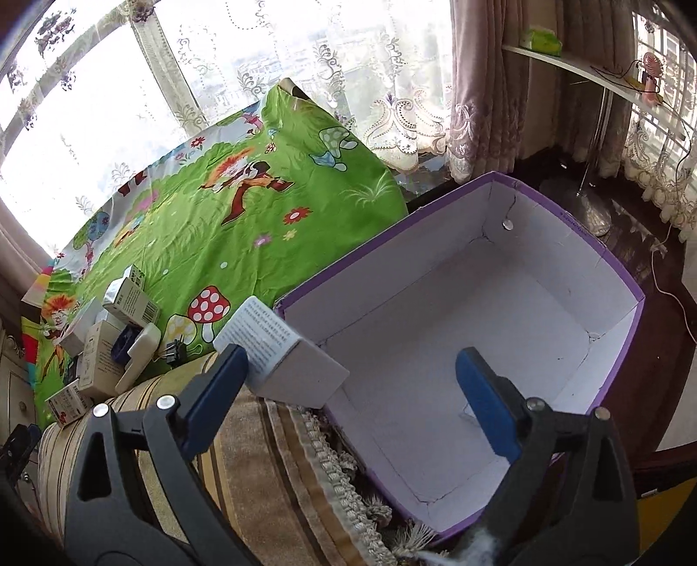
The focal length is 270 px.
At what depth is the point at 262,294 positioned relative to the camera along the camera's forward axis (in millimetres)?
255

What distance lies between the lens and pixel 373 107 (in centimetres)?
82.1

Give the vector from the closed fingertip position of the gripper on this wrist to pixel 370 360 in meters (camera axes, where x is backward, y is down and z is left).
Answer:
(-0.163, 0.065, -0.019)

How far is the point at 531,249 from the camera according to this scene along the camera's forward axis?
0.962 feet

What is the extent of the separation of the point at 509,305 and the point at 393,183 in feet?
0.686

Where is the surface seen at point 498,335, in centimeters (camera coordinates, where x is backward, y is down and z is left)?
(-27.7, 7.7, -17.1)

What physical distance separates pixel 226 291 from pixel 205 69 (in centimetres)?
66.5

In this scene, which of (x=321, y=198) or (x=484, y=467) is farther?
(x=321, y=198)

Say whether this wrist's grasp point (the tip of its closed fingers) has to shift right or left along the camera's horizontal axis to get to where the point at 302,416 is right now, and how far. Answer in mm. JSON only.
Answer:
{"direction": "left", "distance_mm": 35}

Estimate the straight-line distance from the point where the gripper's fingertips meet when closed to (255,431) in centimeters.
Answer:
8.3

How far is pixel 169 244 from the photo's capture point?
14.26 inches

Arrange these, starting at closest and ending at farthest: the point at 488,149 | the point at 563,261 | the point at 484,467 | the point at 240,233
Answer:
the point at 484,467
the point at 563,261
the point at 240,233
the point at 488,149

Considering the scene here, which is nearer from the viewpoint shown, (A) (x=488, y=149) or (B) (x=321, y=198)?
(B) (x=321, y=198)

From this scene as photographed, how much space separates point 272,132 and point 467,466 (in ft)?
1.957

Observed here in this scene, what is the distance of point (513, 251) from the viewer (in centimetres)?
32.5

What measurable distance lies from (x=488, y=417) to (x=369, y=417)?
214 mm

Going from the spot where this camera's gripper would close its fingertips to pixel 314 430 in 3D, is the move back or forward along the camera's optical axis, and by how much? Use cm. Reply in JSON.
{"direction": "forward", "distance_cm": 2.3}

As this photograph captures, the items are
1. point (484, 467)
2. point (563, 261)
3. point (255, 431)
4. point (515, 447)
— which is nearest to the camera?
point (515, 447)

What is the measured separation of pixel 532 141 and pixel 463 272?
1.240m

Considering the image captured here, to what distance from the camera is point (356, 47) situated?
60.1cm

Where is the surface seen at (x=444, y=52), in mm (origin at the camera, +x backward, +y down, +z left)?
(-681, -786, -329)

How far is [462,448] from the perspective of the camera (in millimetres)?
214

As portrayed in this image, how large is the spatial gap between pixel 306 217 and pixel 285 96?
27.0 centimetres

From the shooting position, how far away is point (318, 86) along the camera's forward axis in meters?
0.658

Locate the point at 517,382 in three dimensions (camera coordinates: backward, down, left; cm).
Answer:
(-23.9, 12.4, -18.3)

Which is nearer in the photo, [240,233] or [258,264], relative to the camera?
[258,264]

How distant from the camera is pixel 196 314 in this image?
262 mm
